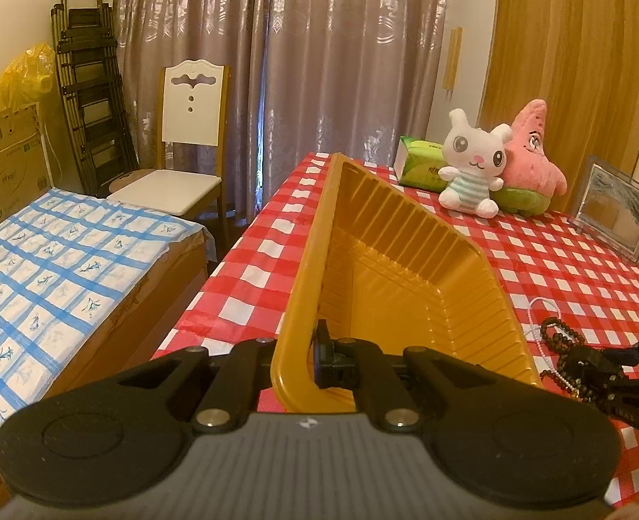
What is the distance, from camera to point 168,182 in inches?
51.26

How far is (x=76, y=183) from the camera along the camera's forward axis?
1407mm

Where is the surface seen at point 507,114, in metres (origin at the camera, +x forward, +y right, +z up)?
(0.564, 0.416, 0.311)

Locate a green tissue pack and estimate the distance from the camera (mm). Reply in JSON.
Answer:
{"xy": [419, 163], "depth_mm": 571}

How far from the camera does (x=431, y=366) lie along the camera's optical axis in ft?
0.272

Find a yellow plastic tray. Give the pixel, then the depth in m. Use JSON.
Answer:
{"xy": [402, 271], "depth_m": 0.354}

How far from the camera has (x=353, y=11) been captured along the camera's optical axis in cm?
114.8

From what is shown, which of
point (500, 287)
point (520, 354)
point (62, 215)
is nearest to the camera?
point (520, 354)

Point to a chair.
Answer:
(187, 146)

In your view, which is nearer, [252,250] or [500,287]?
[500,287]

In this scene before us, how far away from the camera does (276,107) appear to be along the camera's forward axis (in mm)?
1469

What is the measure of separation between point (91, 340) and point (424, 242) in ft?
2.147

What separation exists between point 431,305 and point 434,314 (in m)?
0.013

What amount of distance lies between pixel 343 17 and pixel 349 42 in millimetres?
130

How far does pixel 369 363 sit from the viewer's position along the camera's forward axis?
0.091m

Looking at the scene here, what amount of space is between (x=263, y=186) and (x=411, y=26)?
112.7 cm

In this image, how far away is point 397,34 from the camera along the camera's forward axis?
114.4 centimetres

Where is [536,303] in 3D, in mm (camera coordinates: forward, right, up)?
(360, 291, -61)

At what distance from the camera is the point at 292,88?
1.414 meters

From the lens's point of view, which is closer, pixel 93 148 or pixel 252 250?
pixel 252 250
